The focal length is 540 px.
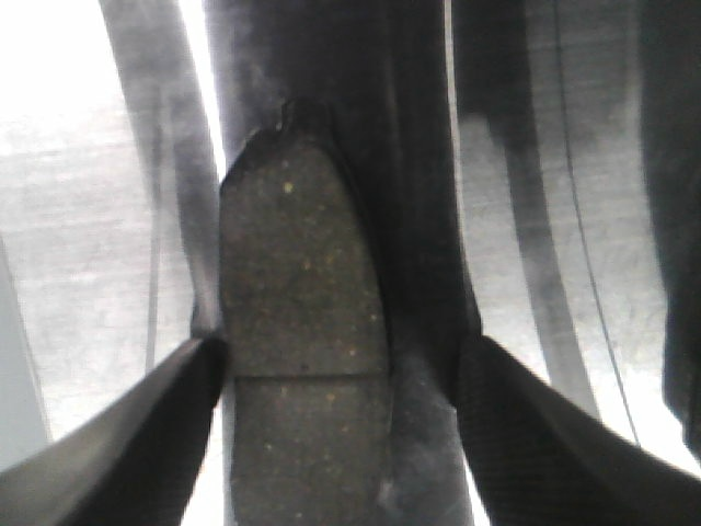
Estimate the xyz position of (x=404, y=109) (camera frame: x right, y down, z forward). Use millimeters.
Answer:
(14, -27, 110)

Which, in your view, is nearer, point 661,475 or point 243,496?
point 661,475

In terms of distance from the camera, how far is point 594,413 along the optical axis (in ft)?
0.42

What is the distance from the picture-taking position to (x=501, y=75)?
11.1 cm

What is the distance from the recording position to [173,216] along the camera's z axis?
0.383 ft

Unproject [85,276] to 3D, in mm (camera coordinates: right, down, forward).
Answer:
(-55, 8, 121)

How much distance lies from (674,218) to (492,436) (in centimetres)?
6.3

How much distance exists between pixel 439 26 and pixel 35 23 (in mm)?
80

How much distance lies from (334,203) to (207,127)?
0.03 metres

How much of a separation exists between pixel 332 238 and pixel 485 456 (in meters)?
0.05

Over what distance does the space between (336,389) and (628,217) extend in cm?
7.2

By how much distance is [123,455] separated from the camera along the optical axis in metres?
0.07

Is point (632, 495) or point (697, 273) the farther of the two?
point (697, 273)

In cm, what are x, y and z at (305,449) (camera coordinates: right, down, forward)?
(-0.6, 4.3, 11.2)

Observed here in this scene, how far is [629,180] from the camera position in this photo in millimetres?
115

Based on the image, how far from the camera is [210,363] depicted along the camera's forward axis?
4.48 inches

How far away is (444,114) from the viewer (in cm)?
11.1

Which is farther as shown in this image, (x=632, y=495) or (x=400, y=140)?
(x=400, y=140)

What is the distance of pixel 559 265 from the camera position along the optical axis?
120mm

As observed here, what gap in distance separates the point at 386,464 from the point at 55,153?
0.10 metres

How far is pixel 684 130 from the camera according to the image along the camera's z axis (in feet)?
0.37
